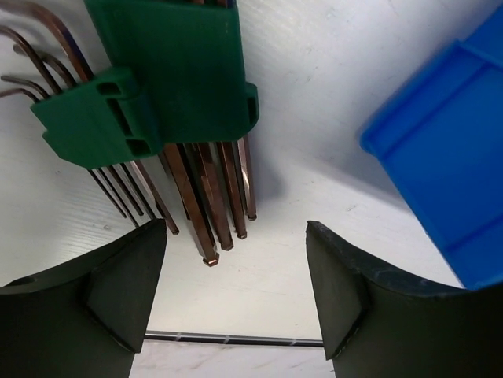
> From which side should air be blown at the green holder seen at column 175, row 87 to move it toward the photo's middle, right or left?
left
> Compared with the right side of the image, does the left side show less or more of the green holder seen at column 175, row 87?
more
